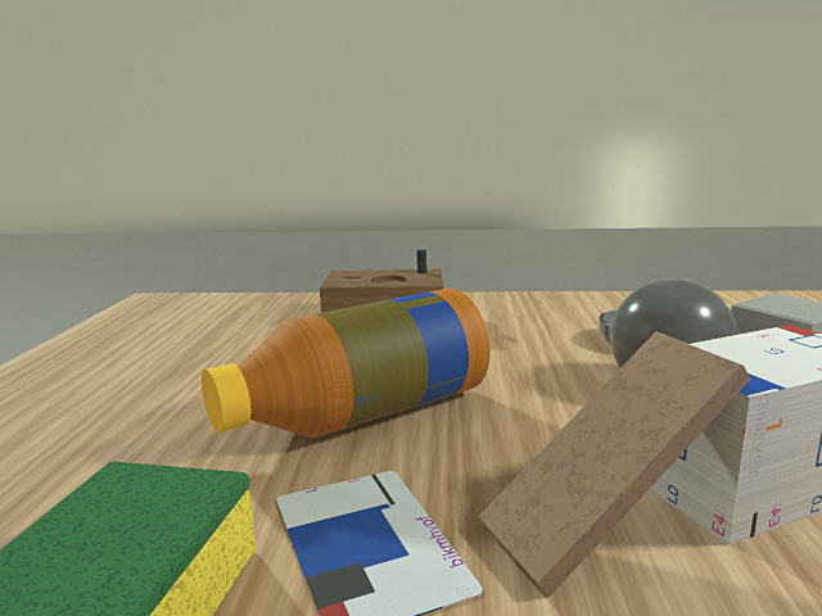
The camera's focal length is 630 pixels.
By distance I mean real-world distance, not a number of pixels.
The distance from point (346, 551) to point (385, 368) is 0.097 m.
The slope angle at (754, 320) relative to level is 90 deg.
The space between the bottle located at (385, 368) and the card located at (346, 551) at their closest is 0.031 m.
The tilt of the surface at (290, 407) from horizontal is 81 deg.
